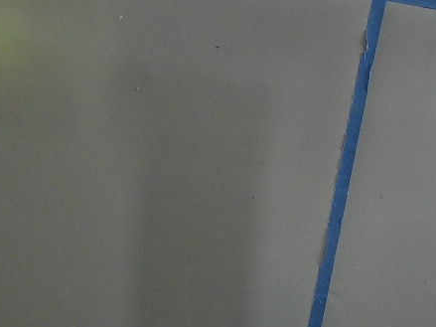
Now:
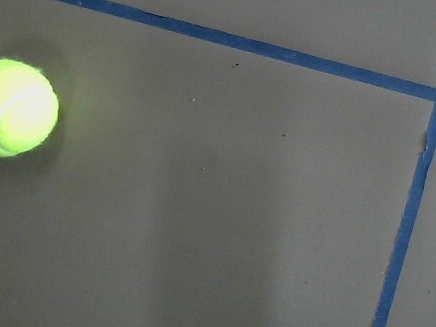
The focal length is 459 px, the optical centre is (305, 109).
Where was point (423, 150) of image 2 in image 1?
[364, 50]
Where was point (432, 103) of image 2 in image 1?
[370, 0]
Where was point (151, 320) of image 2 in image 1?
[101, 249]
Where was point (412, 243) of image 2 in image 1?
[360, 147]
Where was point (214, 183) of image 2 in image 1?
[150, 103]
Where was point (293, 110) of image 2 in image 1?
[225, 20]
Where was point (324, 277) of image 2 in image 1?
[273, 191]
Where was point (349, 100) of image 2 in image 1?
[282, 4]
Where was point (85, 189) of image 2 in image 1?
[20, 120]
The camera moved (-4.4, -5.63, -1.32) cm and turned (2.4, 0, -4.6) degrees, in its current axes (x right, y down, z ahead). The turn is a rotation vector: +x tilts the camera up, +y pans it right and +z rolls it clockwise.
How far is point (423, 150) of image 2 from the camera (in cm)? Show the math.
Same point in image 1: (364, 50)
Lens distortion: small
Without the rotation = (364, 50) rotated by (-2.4, 0, 4.6) degrees = (368, 74)
Parallax in y = 74 - 150 = -76 px
Pixels from centre = 74 - 109 = -35 px
Depth = (focal length × move down - pixels from centre × move ahead) / parallax = (459 × (-5.63) - (-35) × (-1.32)) / (-76) = (-2584.17 - 46.2) / (-76) = -2630.37 / (-76) = 34.6 cm
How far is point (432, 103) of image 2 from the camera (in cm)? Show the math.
Same point in image 1: (370, 0)
Lens distortion: small
Without the rotation = (370, 0) rotated by (-2.4, 0, 4.6) degrees = (377, 26)
Parallax in y = 26 - 103 = -77 px
Pixels from centre = 26 - 109 = -83 px
Depth = (focal length × move down - pixels from centre × move ahead) / parallax = (459 × (-5.63) - (-83) × (-1.32)) / (-77) = (-2584.17 - 109.56) / (-77) = -2693.73 / (-77) = 35.0 cm
